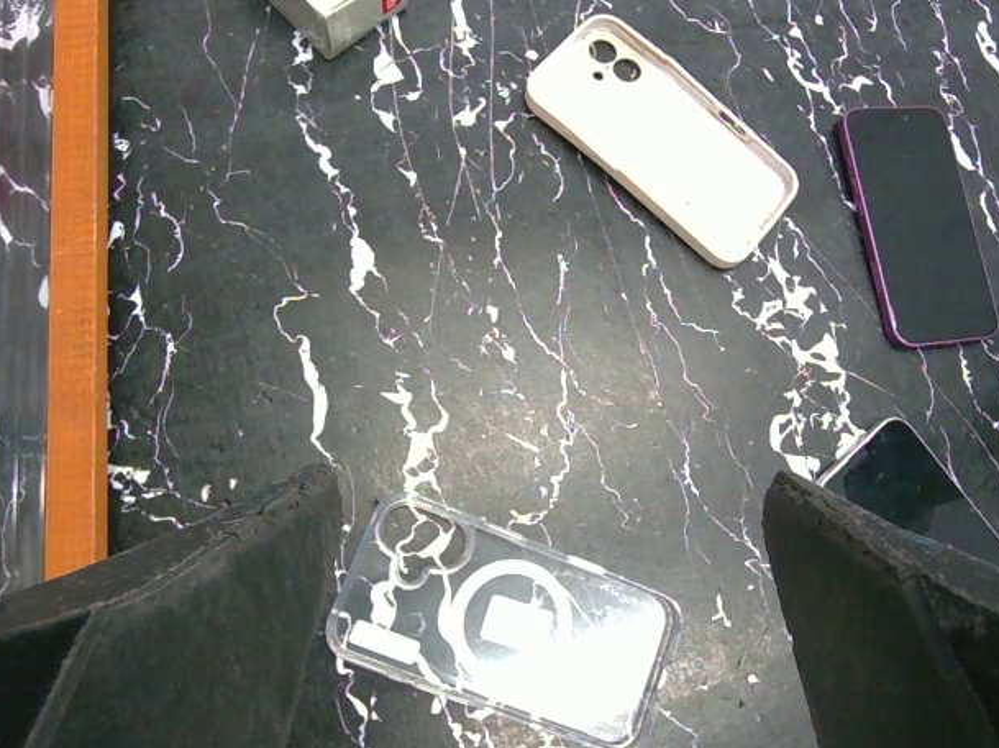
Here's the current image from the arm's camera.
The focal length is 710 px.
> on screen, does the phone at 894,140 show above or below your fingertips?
above
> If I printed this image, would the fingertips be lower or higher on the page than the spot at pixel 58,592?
higher
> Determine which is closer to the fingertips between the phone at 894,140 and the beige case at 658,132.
the beige case
